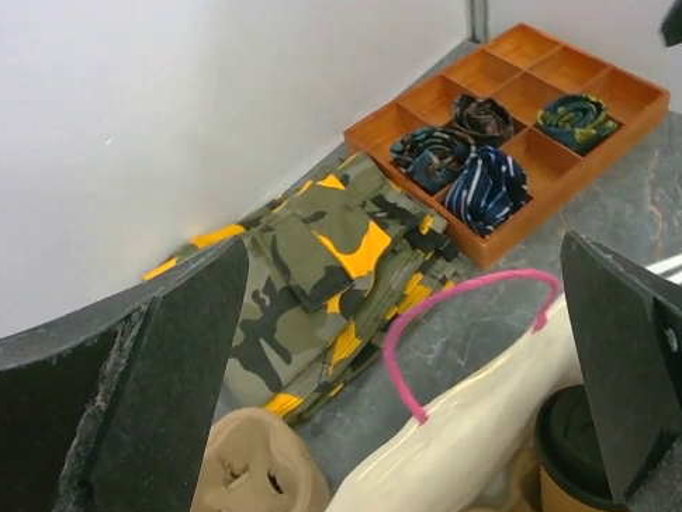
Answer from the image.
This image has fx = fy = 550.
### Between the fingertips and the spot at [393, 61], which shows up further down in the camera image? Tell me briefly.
The fingertips are further down in the camera image.

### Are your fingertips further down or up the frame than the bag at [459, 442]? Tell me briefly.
In the frame, the fingertips appear further up.

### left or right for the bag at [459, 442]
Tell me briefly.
Should be right.

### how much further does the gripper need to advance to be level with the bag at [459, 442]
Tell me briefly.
Still 6 mm.

